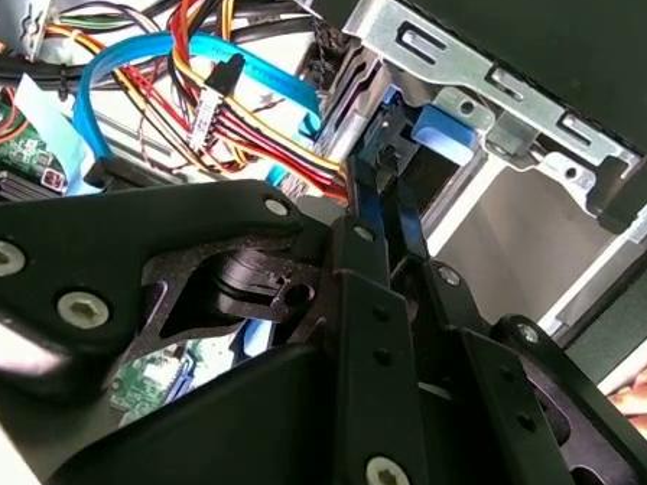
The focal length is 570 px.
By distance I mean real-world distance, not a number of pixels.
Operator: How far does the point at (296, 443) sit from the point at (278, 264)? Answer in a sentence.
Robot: My estimate is 4.3 cm.
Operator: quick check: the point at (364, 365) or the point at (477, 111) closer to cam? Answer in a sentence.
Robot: The point at (364, 365) is nearer the lens.
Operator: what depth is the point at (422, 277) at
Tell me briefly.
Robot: Maybe 12.2 cm.
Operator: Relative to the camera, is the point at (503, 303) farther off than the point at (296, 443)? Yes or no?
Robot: Yes.
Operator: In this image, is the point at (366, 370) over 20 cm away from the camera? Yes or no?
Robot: No.
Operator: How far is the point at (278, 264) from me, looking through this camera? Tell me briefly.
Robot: Approximately 11.0 cm.
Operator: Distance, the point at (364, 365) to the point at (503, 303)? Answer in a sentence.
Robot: It's about 17.3 cm.
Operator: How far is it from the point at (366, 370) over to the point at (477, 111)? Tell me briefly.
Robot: Roughly 9.5 cm in a straight line.
